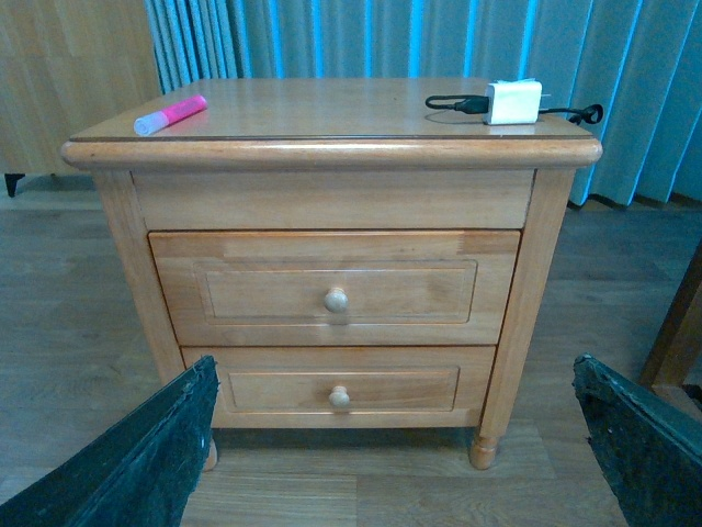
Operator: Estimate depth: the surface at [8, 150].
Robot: around 58.4 inches
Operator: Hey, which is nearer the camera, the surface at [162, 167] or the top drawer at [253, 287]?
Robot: the surface at [162, 167]
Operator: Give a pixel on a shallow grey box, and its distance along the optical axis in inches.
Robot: The camera can't see the shallow grey box from here.
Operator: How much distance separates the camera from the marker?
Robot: around 16.6 inches
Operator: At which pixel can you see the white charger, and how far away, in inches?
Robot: [512, 101], 16.3 inches
